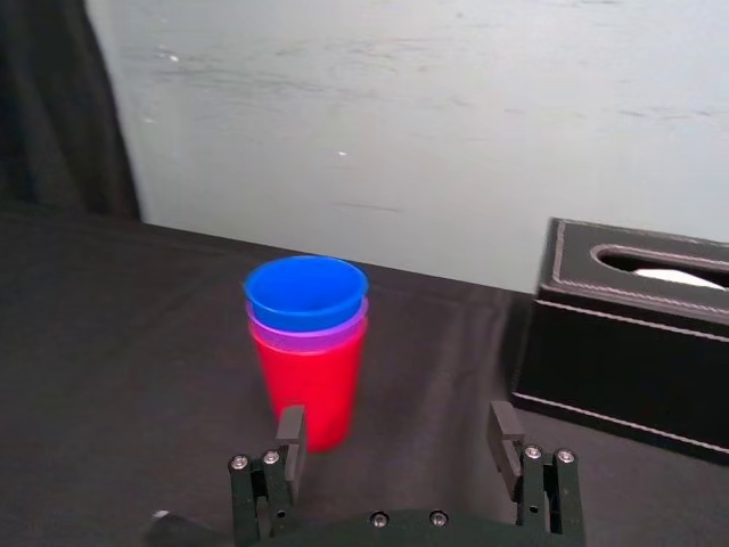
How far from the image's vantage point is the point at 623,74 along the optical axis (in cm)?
58.1

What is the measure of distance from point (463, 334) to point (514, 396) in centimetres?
8.7

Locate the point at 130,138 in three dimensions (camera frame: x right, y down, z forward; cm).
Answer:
(-47.5, -28.4, 88.7)

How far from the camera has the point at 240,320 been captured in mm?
393

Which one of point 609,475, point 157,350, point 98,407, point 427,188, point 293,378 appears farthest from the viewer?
point 427,188

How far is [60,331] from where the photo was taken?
0.373 meters

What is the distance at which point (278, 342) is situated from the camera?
225 millimetres

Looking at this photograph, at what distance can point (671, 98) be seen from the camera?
576mm

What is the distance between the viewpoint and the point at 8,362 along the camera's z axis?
33.7 centimetres

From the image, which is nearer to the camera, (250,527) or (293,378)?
(250,527)

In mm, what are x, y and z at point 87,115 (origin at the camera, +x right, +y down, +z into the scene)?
(-515, -302, 812)

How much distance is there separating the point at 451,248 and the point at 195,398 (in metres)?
0.547

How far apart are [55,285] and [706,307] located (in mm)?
532

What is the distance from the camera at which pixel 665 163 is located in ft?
2.000

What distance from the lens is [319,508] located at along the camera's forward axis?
0.239 metres

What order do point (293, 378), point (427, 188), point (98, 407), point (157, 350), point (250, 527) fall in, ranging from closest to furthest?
1. point (250, 527)
2. point (293, 378)
3. point (98, 407)
4. point (157, 350)
5. point (427, 188)

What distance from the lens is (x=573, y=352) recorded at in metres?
0.272

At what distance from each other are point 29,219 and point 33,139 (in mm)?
295

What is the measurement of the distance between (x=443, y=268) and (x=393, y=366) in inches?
18.49

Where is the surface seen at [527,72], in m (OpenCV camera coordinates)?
(0.220, -0.288, 0.615)

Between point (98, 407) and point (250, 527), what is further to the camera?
point (98, 407)

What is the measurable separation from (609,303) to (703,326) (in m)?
0.046

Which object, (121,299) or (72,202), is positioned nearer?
(121,299)
